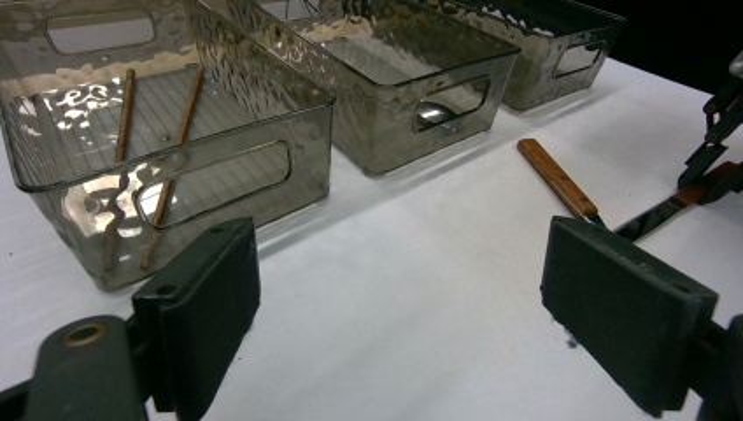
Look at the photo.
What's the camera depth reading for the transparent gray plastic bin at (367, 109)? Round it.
Roughly 26 cm.
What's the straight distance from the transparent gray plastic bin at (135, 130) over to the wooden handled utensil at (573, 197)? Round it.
Roughly 35 cm.
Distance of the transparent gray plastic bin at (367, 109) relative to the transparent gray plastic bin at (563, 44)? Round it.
Roughly 22 cm.
